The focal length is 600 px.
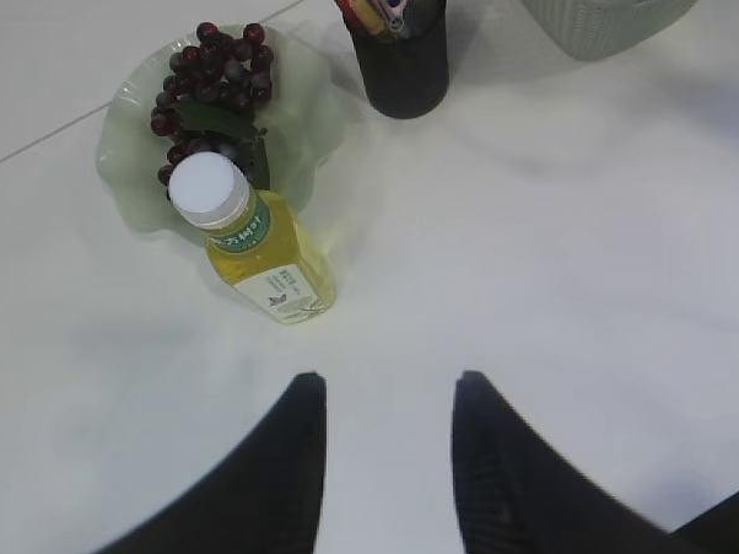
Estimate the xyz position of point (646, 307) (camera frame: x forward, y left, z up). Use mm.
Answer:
(470, -215, -24)

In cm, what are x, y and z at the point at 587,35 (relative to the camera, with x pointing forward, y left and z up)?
(50.5, -18.4, 20.4)

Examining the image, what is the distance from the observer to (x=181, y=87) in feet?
1.725

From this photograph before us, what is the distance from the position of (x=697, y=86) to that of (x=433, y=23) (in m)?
0.243

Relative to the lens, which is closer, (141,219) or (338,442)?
(338,442)

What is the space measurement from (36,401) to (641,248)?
521 millimetres

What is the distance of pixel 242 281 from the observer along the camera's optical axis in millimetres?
399

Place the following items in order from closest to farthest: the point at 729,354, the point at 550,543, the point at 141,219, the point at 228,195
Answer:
the point at 550,543 → the point at 228,195 → the point at 729,354 → the point at 141,219

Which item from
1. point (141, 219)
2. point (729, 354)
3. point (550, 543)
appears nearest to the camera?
point (550, 543)

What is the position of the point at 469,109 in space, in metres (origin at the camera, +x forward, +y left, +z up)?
(0.549, -0.092, 0.153)

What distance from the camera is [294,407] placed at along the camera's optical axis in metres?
0.102

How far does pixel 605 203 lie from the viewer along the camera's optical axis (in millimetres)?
501

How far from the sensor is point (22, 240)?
0.582 meters

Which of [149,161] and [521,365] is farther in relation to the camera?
[149,161]

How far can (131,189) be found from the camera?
0.530 meters

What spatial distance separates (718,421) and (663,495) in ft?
0.220

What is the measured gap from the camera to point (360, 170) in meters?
0.548

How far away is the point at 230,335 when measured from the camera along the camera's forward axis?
0.518 meters

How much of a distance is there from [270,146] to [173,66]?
0.106m

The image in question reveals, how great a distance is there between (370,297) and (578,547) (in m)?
0.444

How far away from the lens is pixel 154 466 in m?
0.495

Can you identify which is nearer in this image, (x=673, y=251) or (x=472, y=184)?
(x=673, y=251)

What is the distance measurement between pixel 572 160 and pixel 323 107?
22.1 centimetres
